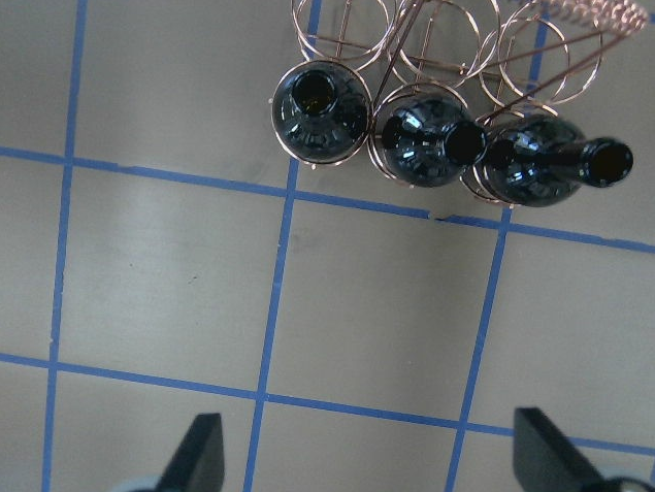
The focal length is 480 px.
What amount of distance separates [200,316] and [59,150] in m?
0.238

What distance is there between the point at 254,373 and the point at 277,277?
0.386 ft

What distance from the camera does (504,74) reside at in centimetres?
49.5

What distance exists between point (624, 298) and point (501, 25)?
0.330 meters

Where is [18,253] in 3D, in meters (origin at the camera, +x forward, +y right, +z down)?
(0.539, -0.349, 0.008)

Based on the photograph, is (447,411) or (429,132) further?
(447,411)

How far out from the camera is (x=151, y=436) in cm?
57.0

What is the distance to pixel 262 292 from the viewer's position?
540 millimetres

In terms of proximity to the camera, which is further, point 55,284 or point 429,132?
point 55,284

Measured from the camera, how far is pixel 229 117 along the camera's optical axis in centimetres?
51.1

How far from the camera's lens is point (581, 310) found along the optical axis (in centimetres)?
53.5

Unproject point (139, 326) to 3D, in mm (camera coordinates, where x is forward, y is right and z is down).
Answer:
(549, -215, 92)

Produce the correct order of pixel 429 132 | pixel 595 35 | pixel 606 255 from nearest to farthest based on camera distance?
pixel 429 132
pixel 595 35
pixel 606 255

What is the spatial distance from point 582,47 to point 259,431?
55.5 cm

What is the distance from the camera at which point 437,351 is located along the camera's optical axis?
546 mm

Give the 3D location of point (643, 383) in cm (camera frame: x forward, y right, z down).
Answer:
(54.6, 36.6, 15.9)

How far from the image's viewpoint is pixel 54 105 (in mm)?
513

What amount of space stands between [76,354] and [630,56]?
2.275 ft

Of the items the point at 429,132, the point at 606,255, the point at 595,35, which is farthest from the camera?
the point at 606,255

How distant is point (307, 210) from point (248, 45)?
0.604ft

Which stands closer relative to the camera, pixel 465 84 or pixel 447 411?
pixel 465 84

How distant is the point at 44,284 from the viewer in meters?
0.544

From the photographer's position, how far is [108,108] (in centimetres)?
51.3
